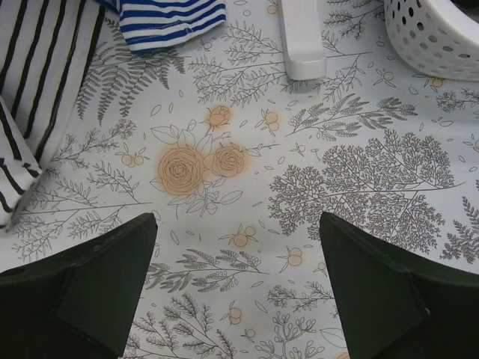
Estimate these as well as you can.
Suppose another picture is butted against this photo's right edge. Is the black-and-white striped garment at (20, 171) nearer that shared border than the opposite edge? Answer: no
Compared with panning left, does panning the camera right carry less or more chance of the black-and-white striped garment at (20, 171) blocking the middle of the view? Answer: less
